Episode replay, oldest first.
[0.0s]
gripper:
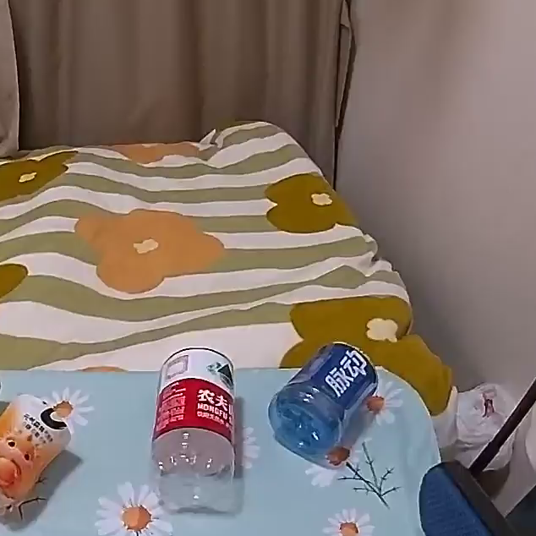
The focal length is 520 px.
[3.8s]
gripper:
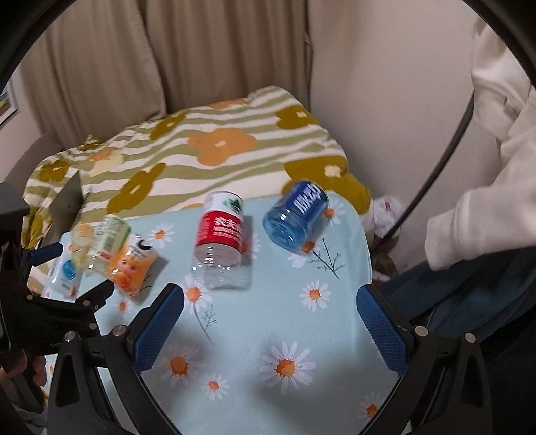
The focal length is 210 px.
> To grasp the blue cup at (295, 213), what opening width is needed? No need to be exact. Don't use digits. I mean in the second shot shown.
one hundred four millimetres
